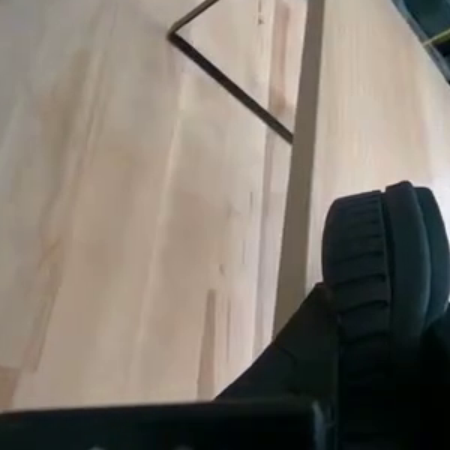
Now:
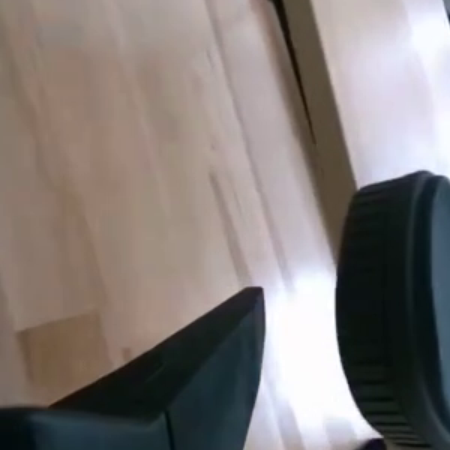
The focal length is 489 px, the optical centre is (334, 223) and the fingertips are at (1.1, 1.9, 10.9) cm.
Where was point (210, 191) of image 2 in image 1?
[203, 307]
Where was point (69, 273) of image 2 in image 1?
[12, 322]
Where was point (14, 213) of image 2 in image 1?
out of view
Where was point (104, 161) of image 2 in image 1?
[105, 241]
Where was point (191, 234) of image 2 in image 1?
[161, 338]
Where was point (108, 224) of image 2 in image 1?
[79, 295]
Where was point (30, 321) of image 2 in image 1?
out of view
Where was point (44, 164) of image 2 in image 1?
[46, 222]
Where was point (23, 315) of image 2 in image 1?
out of view
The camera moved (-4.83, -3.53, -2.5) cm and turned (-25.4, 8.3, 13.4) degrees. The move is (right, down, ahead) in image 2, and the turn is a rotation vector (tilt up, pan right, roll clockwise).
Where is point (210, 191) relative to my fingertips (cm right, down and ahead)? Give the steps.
Match in image 1: (203, 307)
Lens distortion: small
Without the rotation = (203, 307) rotated by (25.4, -8.3, -13.4) degrees = (120, 126)
Shift in x = 120 - 210 = -90 px
Pixels from centre = 120 - 334 = -214 px
Depth = (focal length * move right - pixels from centre * move ahead) / shift = (489 * (-4.83) - (-214) * (-2.5)) / (-90) = (-2361.87 - 535) / (-90) = -2896.87 / (-90) = 32.2 cm
Right of the camera = (x - centre x) * depth / focal length = (210 - 334) * 32.2 / 489 = -8.2 cm
Down from the camera = (y - centre y) * depth / focal length = (191 - 223) * 32.2 / 489 = -2.1 cm
Offset = (right, down, depth) - fingertips = (-8.2, -2.1, 32.2) - (1.1, 1.9, 10.9) = (-9.3, -4.0, 21.3) cm
Is that point where the fingertips would close? no
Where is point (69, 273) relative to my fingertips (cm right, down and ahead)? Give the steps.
Match in image 1: (12, 322)
Lens distortion: small
Without the rotation = (12, 322) rotated by (25.4, -8.3, -13.4) degrees = (-81, 190)
Shift in x = -81 - 69 = -150 px
Pixels from centre = -81 - 334 = -415 px
Depth = (focal length * move right - pixels from centre * move ahead) / shift = (489 * (-4.83) - (-415) * (-2.5)) / (-150) = (-2361.87 - 1037.5) / (-150) = -3399.37 / (-150) = 22.7 cm
Right of the camera = (x - centre x) * depth / focal length = (69 - 334) * 22.7 / 489 = -12.3 cm
Down from the camera = (y - centre y) * depth / focal length = (273 - 223) * 22.7 / 489 = 2.3 cm
Offset = (right, down, depth) - fingertips = (-12.3, 2.3, 22.7) - (1.1, 1.9, 10.9) = (-13.4, 0.4, 11.8) cm
Is that point where the fingertips would close? no
